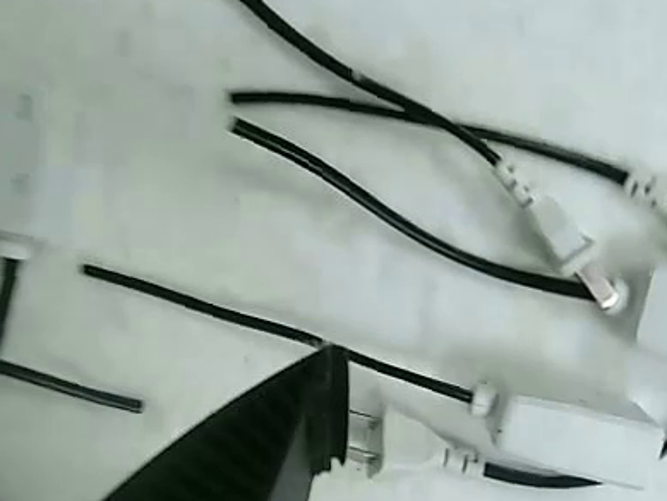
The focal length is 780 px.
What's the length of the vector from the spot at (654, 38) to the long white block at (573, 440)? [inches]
5 inches.
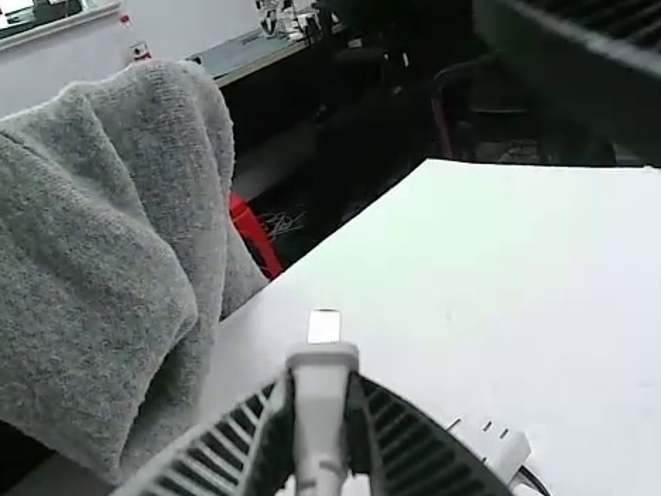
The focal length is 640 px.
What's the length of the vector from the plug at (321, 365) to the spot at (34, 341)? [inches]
11 inches.
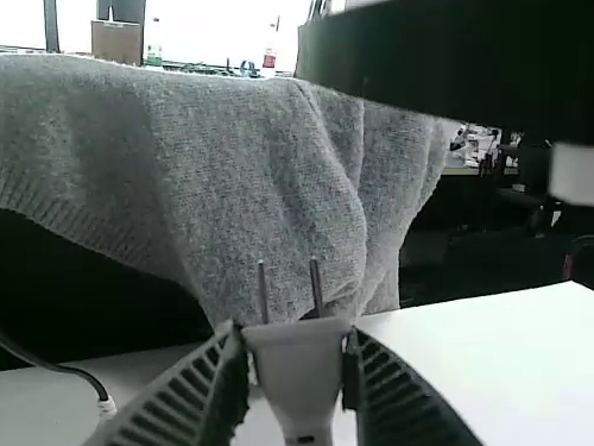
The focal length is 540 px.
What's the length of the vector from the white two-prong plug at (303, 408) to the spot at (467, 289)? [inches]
46 inches.
